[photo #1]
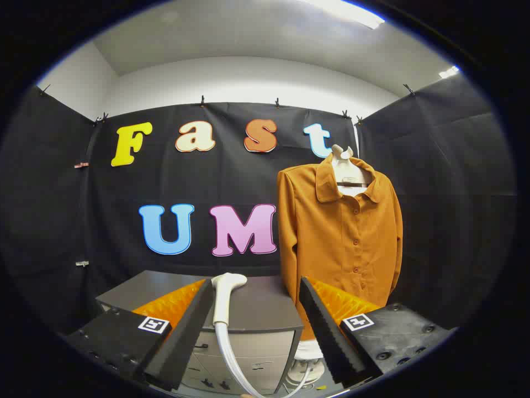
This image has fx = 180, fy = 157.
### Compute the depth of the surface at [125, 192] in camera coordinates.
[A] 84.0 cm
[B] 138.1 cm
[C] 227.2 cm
A

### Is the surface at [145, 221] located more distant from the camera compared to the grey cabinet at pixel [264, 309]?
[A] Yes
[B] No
A

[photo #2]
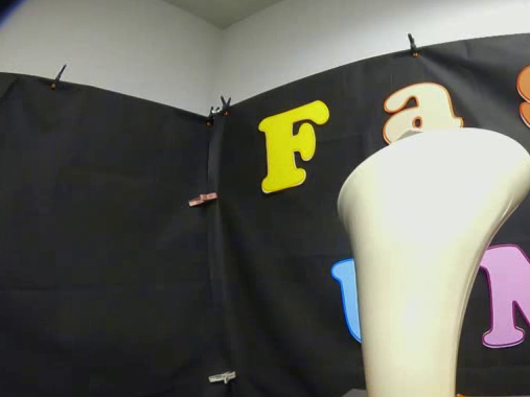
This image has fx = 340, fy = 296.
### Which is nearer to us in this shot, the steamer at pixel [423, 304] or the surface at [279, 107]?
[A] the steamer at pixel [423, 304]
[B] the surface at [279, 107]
A

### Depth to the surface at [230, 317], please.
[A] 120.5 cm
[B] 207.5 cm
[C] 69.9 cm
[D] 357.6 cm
A

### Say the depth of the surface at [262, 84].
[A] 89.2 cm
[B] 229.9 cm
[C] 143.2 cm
C

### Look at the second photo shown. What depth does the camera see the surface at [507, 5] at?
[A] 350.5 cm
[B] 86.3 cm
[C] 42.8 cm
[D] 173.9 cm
B

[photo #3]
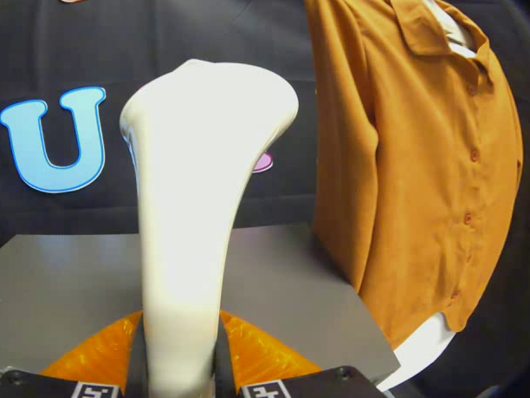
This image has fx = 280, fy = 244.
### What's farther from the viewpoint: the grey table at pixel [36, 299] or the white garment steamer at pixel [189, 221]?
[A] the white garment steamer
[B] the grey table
B

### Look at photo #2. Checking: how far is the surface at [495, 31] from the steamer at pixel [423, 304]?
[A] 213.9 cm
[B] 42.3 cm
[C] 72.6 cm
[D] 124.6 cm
D

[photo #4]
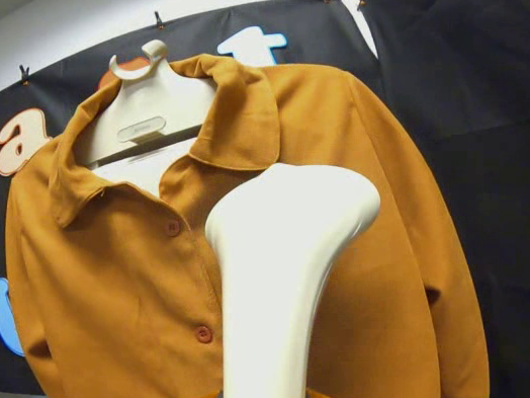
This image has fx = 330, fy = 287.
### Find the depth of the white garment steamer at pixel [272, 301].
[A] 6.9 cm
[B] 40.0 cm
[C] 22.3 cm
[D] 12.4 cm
D

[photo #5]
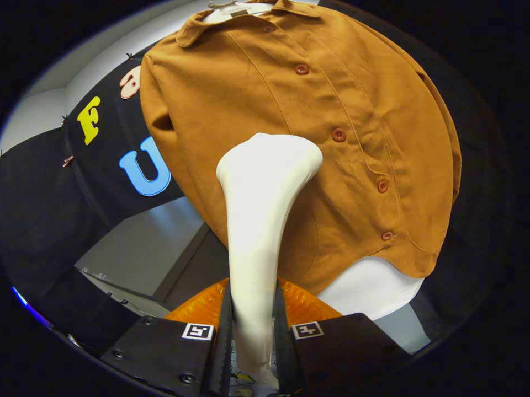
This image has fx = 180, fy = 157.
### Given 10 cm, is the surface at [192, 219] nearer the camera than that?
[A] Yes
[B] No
B

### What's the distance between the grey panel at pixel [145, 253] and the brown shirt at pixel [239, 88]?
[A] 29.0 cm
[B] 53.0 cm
A

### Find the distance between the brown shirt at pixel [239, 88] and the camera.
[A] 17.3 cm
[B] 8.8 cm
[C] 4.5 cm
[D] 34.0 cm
A

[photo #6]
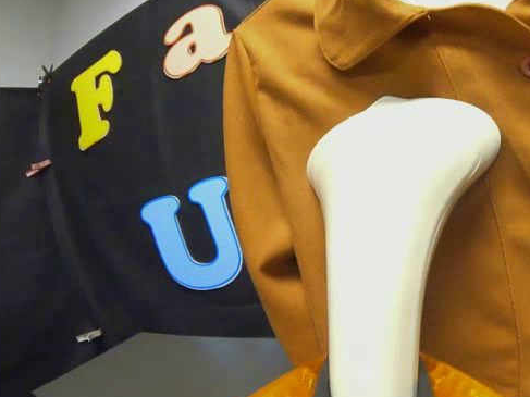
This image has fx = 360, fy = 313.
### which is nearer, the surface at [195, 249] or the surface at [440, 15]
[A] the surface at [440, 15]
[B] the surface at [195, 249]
A

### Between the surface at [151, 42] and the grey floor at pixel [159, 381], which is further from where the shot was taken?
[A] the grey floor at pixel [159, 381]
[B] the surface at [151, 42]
B

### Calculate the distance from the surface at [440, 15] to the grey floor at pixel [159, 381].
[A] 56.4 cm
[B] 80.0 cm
A

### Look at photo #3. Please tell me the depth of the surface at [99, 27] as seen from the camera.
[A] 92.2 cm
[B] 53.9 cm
B

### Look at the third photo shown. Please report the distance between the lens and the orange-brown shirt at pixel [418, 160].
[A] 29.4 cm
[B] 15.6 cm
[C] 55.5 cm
A

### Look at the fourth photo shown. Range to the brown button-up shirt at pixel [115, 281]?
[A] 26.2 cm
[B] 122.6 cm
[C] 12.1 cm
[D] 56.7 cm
A

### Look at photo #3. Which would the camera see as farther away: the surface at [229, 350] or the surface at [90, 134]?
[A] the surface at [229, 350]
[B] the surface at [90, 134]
B

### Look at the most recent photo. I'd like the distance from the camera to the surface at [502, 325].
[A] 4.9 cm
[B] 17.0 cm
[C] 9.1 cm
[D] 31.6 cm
B

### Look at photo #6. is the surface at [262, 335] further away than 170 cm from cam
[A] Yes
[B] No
B

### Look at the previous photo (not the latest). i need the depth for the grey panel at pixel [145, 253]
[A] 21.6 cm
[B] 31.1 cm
A

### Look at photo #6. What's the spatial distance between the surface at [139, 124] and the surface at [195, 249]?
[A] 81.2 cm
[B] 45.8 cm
B

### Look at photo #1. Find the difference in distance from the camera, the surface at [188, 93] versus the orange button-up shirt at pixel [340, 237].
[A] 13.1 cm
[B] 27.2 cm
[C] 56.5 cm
C

